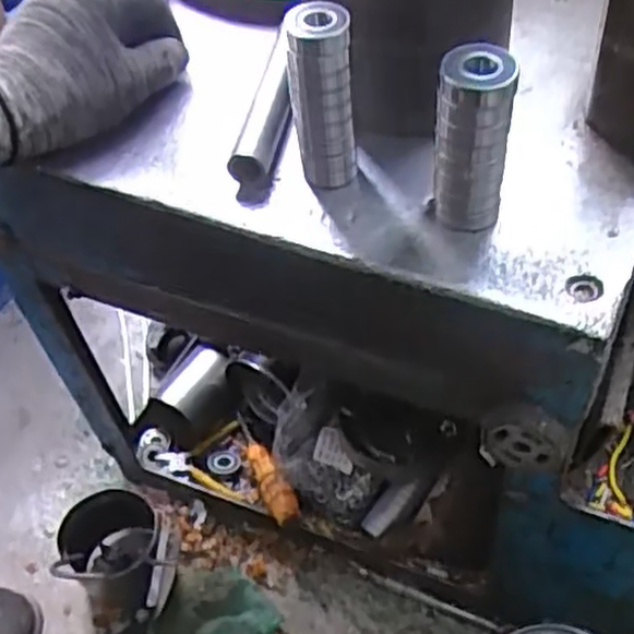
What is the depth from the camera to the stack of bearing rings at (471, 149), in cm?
41.7
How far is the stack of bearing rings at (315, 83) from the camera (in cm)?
43.9
